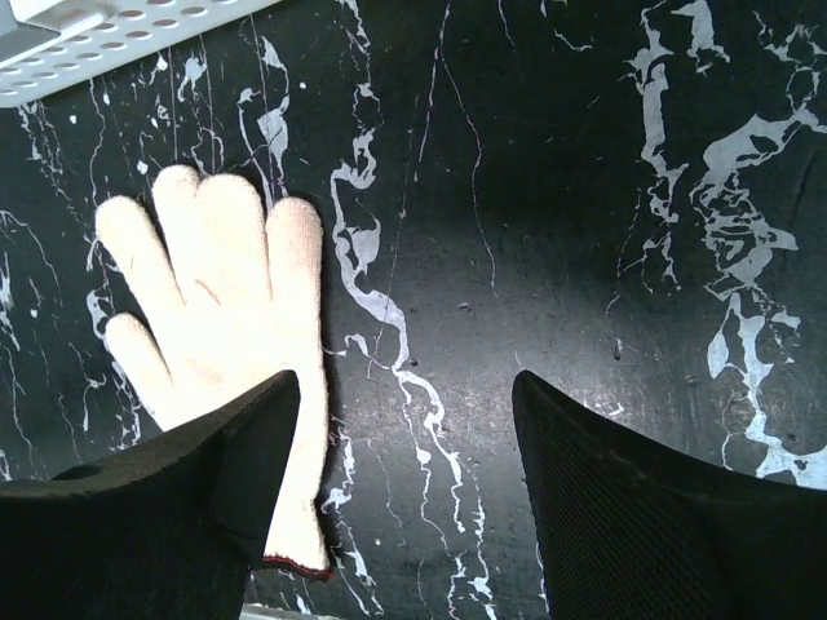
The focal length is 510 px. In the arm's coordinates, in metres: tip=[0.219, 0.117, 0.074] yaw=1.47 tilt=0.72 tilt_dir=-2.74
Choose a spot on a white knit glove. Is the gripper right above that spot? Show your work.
White knit glove: pixel (228, 300)
Going straight down, the gripper lands at: (468, 328)
Gap right in the image: about -0.115 m
Gap up in the image: about 0.002 m
Image right, in the arm's axes = (cos(yaw), sin(yaw)) = (cos(1.47), sin(1.47)) = (0.101, 0.995)
Image up, in the arm's axes = (-sin(yaw), cos(yaw)) = (-0.995, 0.101)
Move = gap right * image right + gap up * image up = -0.115 * (0.101, 0.995) + 0.002 * (-0.995, 0.101) = (-0.014, -0.114) m
New position = tip + move = (0.219, 0.117) + (-0.014, -0.114) = (0.205, 0.003) m
Length of the move = sqrt((-0.014)^2 + (-0.114)^2) = 0.115 m
Lined up (within 0.02 m)? 0.115 >= 0.02, so no
